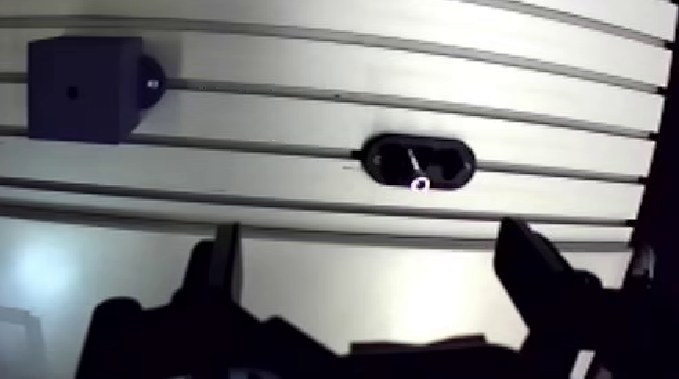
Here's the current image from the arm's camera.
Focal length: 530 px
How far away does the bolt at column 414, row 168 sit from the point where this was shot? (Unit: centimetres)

Around 44.3 cm.

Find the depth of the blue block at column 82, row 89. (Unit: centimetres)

About 34.4 cm.

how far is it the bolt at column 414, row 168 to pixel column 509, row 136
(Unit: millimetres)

Around 109 mm.

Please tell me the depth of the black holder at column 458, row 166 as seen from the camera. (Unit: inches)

17.7 in.

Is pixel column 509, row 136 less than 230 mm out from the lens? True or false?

false

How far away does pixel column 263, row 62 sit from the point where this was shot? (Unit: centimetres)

I'd estimate 42.6 cm.

